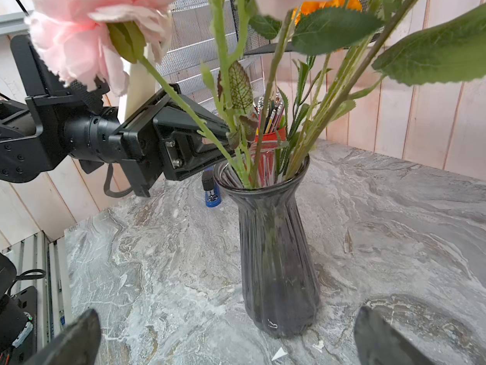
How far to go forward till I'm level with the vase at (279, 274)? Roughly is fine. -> 15 centimetres
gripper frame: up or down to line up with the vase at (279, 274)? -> Down
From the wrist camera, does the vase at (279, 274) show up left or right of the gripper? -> Right
